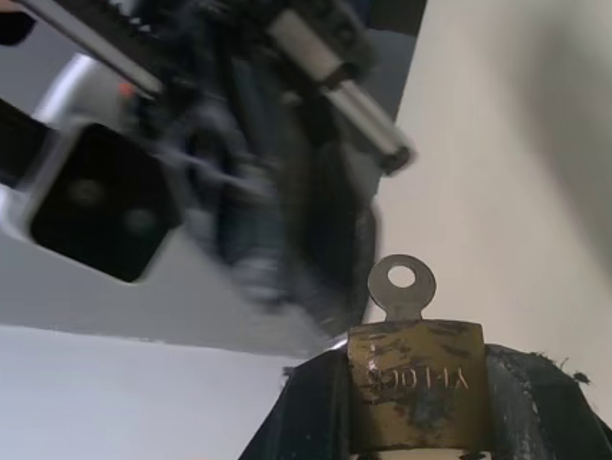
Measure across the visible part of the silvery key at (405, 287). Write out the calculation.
Physical span ≈ 1.3 cm
Edge pixels: (369, 287), (436, 287)
Apparent span = 436 - 369 = 67 px
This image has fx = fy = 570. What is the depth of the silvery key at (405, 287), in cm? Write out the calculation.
Distance = focal length · physical span / apparent span = 570 · 1.3 / 67 = 11.1 cm
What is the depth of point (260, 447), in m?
0.071
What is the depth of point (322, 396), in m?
0.079
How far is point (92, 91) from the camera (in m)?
0.160
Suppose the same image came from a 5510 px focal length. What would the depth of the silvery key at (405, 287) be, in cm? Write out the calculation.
Distance = focal length · physical span / apparent span = 5510 · 1.3 / 67 = 106.9 cm
